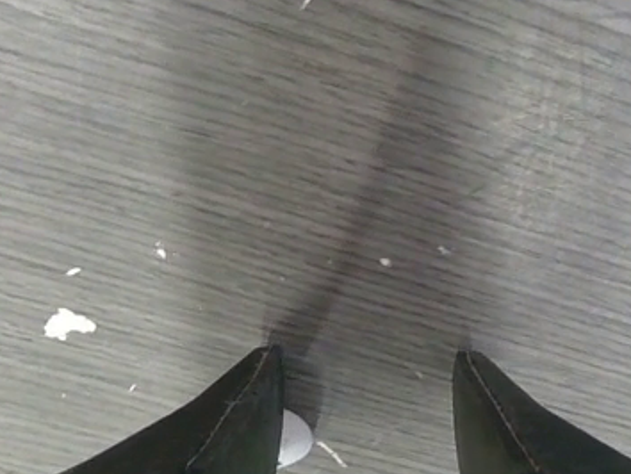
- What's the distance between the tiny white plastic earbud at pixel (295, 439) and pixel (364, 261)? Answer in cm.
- Roughly 4.7 cm
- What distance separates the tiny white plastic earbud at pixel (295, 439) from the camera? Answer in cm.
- Roughly 15.8 cm
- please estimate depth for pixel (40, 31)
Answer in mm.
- Roughly 127 mm
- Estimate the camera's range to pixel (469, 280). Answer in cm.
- Roughly 14.1 cm
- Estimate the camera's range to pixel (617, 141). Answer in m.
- Roughly 0.128 m
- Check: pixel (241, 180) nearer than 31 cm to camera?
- Yes
